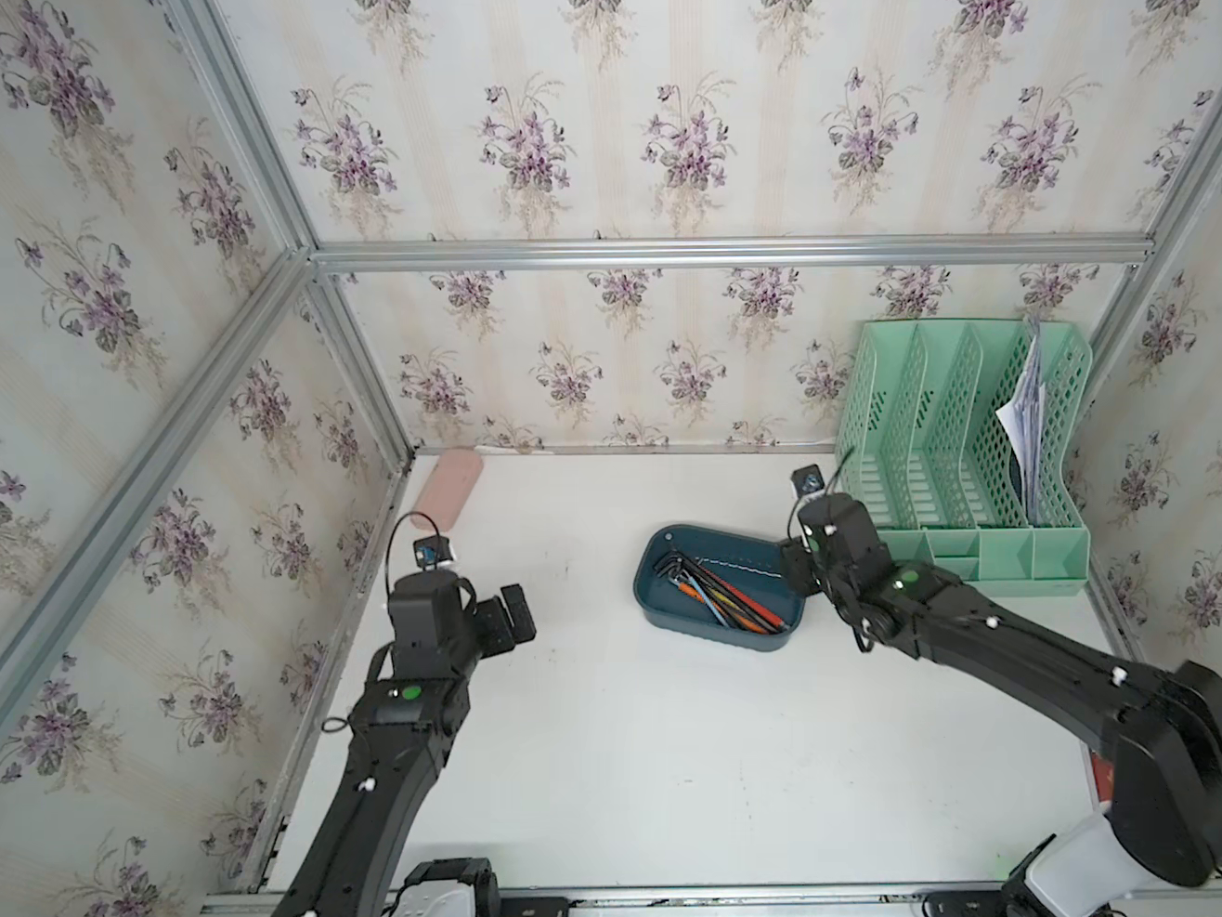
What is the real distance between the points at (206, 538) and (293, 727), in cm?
30.4
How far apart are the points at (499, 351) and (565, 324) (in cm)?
12.3
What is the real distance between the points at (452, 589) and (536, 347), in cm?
58.8
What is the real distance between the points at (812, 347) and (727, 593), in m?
0.435
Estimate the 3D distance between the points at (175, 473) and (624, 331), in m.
0.629
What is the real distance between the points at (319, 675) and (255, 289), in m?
0.542
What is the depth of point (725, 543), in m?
1.051
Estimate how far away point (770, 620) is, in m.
0.989
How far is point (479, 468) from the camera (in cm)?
120.5
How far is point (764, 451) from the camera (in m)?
1.280
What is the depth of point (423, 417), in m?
1.214
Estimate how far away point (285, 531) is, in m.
0.942
